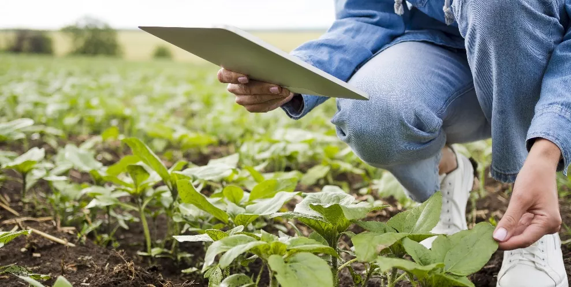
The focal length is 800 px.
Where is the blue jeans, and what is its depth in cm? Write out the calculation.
Location: (412, 112)
Edges: (376, 166), (454, 49)
Apparent size = sqrt((454 - 376)**2 + (166 - 49)**2) = 141 px
Actual size ~ 17.3 cm
Depth = focal length * actual size / apparent size = 800 * 17.3 / 141 = 98.2 cm
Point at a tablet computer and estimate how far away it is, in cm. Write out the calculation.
Location: (255, 60)
Edges: (139, 27), (368, 98)
Apparent size = sqrt((368 - 139)**2 + (98 - 27)**2) = 240 px
Actual size ~ 24.5 cm
Depth = focal length * actual size / apparent size = 800 * 24.5 / 240 = 81.7 cm
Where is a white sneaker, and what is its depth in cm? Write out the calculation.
Location: (454, 198)
Edges: (429, 247), (465, 157)
Apparent size = sqrt((465 - 429)**2 + (247 - 157)**2) = 97 px
Actual size ~ 13.2 cm
Depth = focal length * actual size / apparent size = 800 * 13.2 / 97 = 108.9 cm
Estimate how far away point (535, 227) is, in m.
0.774
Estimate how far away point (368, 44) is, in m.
1.056
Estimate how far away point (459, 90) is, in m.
1.023
